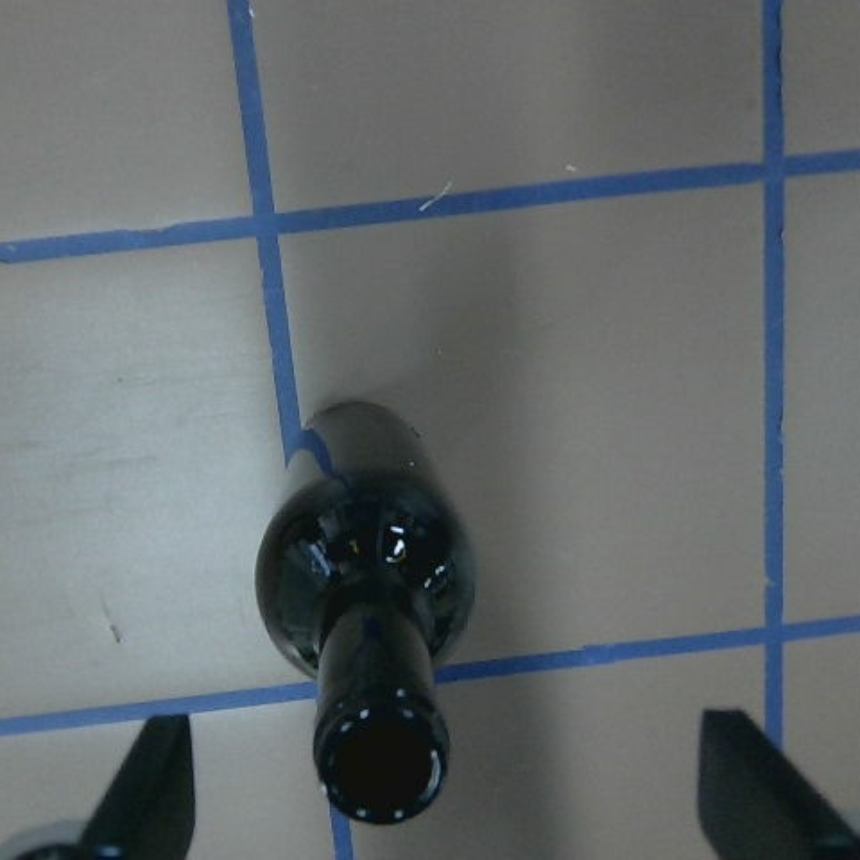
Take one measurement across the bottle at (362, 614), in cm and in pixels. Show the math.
True size ≈ 6.6 cm
Endpoints: (276, 645), (474, 576)
Size in pixels = sqrt((474 - 276)^2 + (645 - 576)^2) = 210 px
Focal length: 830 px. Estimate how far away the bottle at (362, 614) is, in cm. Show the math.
Depth = focal length * true size / size in pixels = 830 * 6.6 / 210 = 26.1 cm
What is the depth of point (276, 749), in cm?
44.4
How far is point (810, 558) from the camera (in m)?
0.43
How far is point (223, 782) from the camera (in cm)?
44.7
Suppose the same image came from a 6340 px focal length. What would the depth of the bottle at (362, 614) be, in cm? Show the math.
Depth = focal length * true size / size in pixels = 6340 * 6.6 / 210 = 199.3 cm
